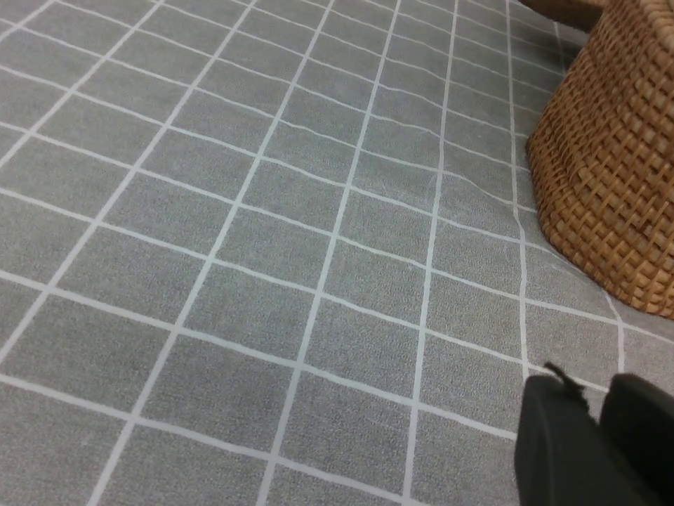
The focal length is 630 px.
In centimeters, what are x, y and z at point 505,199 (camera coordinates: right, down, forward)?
(10.2, -3.2, 38.3)

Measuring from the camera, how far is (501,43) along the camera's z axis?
556 millimetres

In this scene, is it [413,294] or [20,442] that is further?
[413,294]

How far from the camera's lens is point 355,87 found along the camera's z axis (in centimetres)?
42.0

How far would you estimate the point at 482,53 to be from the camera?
0.530m

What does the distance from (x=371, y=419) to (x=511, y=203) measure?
0.193 meters

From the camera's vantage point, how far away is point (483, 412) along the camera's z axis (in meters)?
0.258

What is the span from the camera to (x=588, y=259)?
0.346m

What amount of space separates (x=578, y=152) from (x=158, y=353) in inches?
9.72

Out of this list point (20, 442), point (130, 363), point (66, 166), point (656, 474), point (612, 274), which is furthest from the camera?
point (612, 274)

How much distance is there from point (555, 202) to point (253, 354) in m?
0.203

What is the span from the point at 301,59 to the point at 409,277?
0.643 ft

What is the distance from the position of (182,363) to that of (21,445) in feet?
0.190

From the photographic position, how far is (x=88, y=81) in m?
0.336

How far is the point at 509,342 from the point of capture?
0.293m

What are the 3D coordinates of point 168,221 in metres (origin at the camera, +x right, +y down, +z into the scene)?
(-0.075, -0.014, 0.283)

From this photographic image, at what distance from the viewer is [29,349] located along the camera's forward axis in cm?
21.8

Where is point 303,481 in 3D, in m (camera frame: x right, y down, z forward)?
(-0.011, 0.077, 0.214)

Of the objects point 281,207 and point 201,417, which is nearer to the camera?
point 201,417

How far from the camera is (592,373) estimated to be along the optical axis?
29.6 cm

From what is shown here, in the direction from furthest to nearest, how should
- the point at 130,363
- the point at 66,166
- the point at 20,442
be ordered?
the point at 66,166, the point at 130,363, the point at 20,442

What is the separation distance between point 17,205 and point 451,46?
372 mm

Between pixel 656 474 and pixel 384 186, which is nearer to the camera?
pixel 656 474
